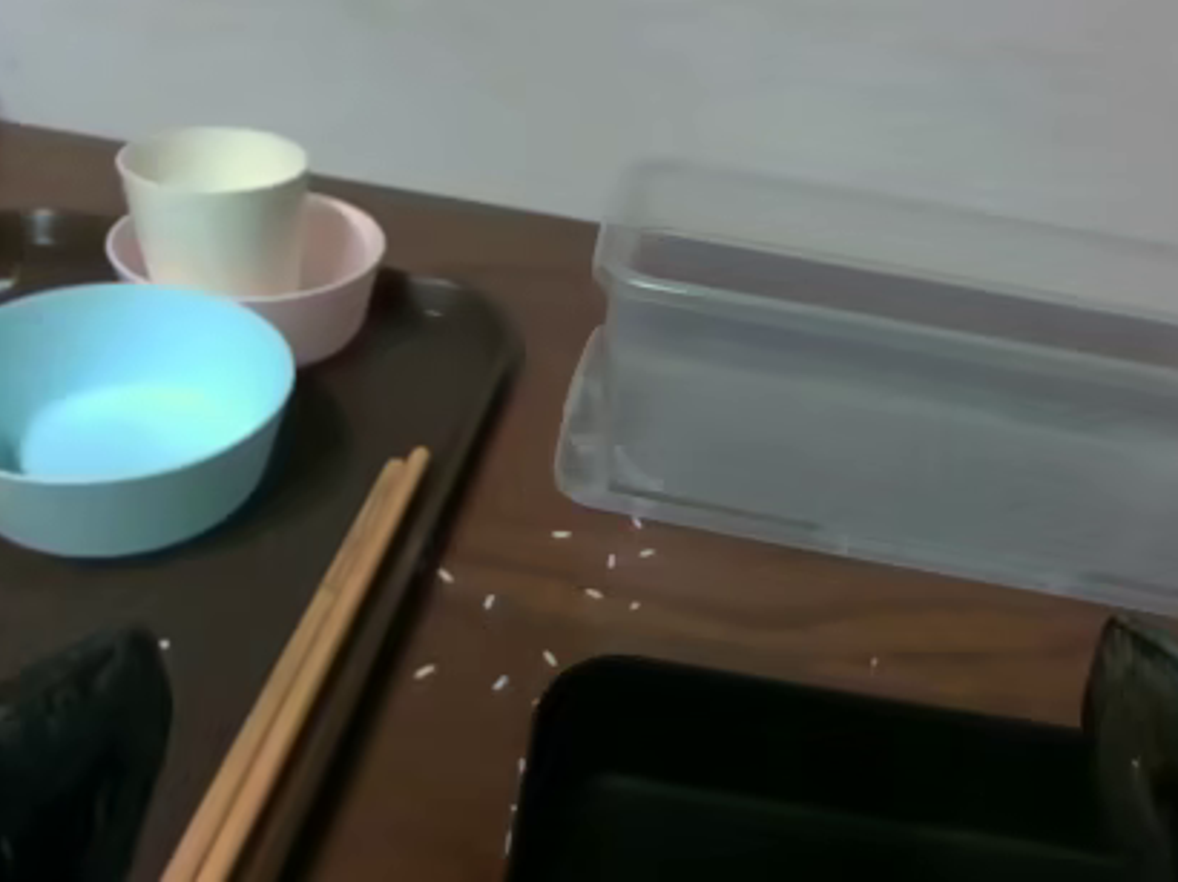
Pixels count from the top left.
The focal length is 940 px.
### Relative position in the image: is the light blue bowl at (104, 392) right or left of the black tray at (403, 392)?
left

### In the image, is the small white cup up or down from the black tray at (403, 392)?
up

### In the frame, is the small white cup to the right or to the left of the black tray at (403, 392)?
left

### So the gripper opens to 3 centimeters. Is the small white cup too wide for it?
yep

### To place the small white cup at the light blue bowl at (104, 392), would a person move it down or up in the picture?
down

